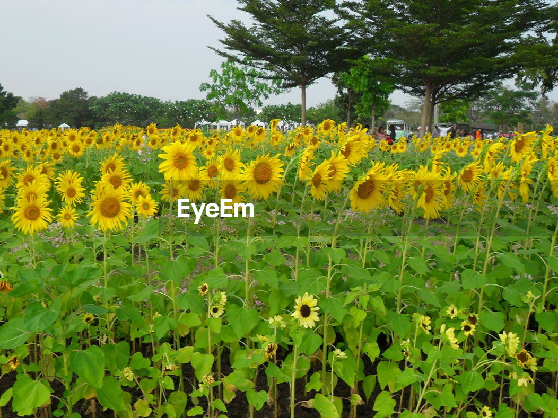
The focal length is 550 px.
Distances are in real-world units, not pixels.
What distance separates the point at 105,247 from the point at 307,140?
4.02 metres

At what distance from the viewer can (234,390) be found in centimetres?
272

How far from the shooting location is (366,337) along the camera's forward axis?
2.71m

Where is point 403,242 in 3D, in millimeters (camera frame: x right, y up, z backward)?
(615, -165, -2751)

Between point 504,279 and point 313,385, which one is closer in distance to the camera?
point 313,385

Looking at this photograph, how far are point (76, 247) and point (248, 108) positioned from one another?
5865 centimetres

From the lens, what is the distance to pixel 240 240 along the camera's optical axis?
269 cm

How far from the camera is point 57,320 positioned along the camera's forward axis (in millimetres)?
2242

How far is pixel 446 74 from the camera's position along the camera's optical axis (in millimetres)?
35160

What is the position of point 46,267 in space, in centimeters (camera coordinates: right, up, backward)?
(-107, -27, -251)

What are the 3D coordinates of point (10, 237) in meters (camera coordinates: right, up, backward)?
(-1.61, -0.17, -3.25)

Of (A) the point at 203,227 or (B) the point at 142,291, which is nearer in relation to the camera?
(B) the point at 142,291

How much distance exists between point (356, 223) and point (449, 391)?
1366mm

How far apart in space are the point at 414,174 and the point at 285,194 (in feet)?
8.87

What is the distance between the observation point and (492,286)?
2.74 metres

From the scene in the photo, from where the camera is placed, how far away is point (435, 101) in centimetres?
3993

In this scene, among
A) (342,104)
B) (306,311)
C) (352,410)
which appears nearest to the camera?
(306,311)

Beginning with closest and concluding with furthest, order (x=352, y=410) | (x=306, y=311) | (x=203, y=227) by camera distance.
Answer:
(x=306, y=311), (x=352, y=410), (x=203, y=227)

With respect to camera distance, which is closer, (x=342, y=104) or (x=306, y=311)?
(x=306, y=311)

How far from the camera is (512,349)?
7.42 feet

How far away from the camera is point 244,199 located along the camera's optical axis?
2999 millimetres

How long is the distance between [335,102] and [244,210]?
6272 cm

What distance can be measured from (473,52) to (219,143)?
3275cm
